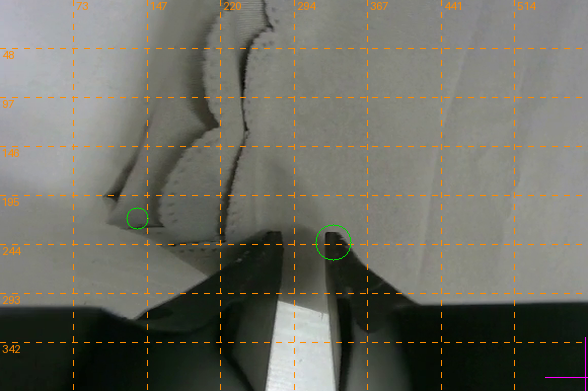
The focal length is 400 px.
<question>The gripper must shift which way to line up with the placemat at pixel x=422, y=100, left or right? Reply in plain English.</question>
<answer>Horizontally, the placemat at pixel x=422, y=100 is offset from the gripper to the right.</answer>
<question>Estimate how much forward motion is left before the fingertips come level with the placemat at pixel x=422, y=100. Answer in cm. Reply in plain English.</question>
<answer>In the pointing direction, the distance still to close between the jaws and the placemat at pixel x=422, y=100 is 6.6 centimetres.</answer>
